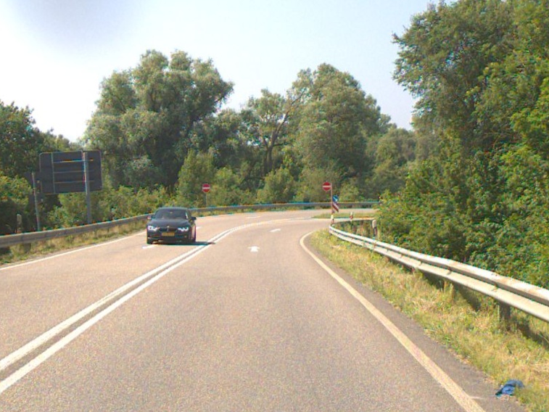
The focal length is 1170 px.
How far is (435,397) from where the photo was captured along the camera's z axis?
9.52 m

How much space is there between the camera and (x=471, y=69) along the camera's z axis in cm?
6761

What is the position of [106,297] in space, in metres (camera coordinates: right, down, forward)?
(-2.74, 1.42, 19.05)

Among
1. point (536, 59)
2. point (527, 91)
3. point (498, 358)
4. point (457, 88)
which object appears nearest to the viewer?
point (498, 358)

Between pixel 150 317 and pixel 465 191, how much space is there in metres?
29.0

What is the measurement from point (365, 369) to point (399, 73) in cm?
5928

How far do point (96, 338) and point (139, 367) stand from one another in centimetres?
239

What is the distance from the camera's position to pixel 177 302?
60.8 feet

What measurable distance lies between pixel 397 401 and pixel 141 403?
2.03 m

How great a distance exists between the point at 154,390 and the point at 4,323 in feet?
18.9

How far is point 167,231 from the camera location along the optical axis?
154 ft

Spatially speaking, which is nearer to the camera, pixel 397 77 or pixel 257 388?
pixel 257 388

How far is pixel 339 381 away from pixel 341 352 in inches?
79.5

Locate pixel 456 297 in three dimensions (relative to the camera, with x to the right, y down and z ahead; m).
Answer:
(2.91, 1.38, 18.66)

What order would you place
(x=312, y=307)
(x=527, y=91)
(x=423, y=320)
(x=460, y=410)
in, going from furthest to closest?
(x=527, y=91), (x=312, y=307), (x=423, y=320), (x=460, y=410)

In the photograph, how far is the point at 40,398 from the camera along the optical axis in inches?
368

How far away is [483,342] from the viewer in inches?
488

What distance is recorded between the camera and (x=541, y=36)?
62.4m

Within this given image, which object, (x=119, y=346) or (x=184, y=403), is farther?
(x=119, y=346)

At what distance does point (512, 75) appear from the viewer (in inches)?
2471

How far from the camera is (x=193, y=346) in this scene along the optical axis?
42.2ft

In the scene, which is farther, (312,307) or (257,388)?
(312,307)

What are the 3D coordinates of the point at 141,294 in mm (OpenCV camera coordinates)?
(-2289, 1436, 20067)
